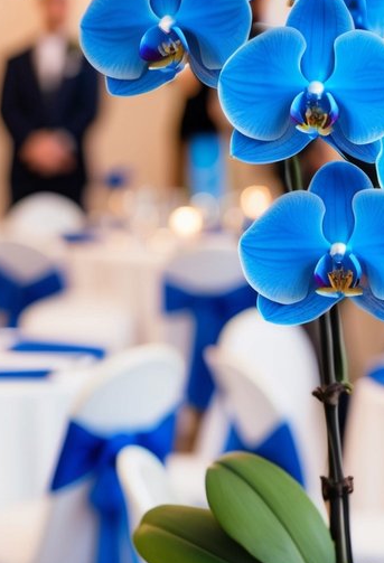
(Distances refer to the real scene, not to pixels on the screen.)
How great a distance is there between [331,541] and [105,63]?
0.53 m

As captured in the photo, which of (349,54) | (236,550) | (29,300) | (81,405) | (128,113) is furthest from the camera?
(128,113)

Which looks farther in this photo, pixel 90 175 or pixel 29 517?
pixel 90 175

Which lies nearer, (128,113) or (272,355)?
(272,355)

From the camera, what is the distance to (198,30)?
1448 millimetres

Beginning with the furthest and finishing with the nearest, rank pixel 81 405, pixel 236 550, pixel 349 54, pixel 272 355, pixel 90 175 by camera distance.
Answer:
pixel 90 175 → pixel 272 355 → pixel 81 405 → pixel 236 550 → pixel 349 54

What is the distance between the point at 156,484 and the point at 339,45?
175cm

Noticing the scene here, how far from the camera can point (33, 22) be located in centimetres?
1153

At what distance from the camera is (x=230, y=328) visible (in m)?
4.68

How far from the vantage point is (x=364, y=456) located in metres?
4.63

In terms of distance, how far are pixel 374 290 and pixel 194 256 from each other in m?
5.45

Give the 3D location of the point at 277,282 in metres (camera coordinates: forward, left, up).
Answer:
(1.41, -0.07, 0.00)

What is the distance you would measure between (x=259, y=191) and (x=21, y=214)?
119 centimetres

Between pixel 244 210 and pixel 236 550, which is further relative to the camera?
pixel 244 210

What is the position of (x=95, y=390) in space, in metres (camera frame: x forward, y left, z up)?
(3.70, 0.20, -0.23)

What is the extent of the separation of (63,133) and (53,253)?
1814 millimetres

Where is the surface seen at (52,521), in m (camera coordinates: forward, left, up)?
(3.80, 0.30, -0.52)

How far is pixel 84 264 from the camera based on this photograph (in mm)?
7683

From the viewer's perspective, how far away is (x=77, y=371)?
491 centimetres

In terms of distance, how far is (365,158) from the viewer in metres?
1.44

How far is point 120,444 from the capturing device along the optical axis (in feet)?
12.3

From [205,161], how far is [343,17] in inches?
289

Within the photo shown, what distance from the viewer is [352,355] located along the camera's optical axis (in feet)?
30.1
